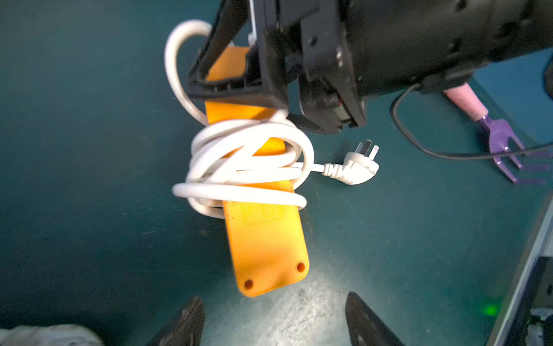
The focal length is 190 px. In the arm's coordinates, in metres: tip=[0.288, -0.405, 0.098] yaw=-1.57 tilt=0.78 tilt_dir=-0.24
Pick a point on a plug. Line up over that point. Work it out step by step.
Plug: at (360, 167)
Where the gripper would land: (267, 290)
Gap right in the picture ≈ 0.104 m
Gap up in the picture ≈ 0.093 m
Picture right, in the arm's axes = (cos(yaw), sin(yaw)) = (cos(-1.57), sin(-1.57)) = (0.001, -1.000)
Picture up, in the arm's axes = (-sin(yaw), cos(yaw)) = (1.000, 0.001)
Move = gap right × picture right + gap up × picture up = 0.104 × (0.001, -1.000) + 0.093 × (1.000, 0.001) = (0.093, -0.104) m
Goal = tip + move = (0.288, -0.405) + (0.093, -0.104) = (0.381, -0.509) m
Length of the move = √(0.093² + (-0.104)²) = 0.140 m
Lined up already (within 0.02 m)? 0.140 ≥ 0.02, so no
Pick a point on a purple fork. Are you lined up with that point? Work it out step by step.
Purple fork: at (498, 130)
Where the gripper would land: (267, 290)
Gap right in the picture ≈ 0.341 m
Gap up in the picture ≈ 0.168 m
Picture right, in the arm's axes = (cos(yaw), sin(yaw)) = (cos(-1.57), sin(-1.57)) = (0.001, -1.000)
Picture up, in the arm's axes = (-sin(yaw), cos(yaw)) = (1.000, 0.001)
Move = gap right × picture right + gap up × picture up = 0.341 × (0.001, -1.000) + 0.168 × (1.000, 0.001) = (0.168, -0.341) m
Goal = tip + move = (0.288, -0.405) + (0.168, -0.341) = (0.456, -0.746) m
Length of the move = √(0.168² + (-0.341)²) = 0.380 m
Lined up (within 0.02 m)? 0.380 ≥ 0.02, so no
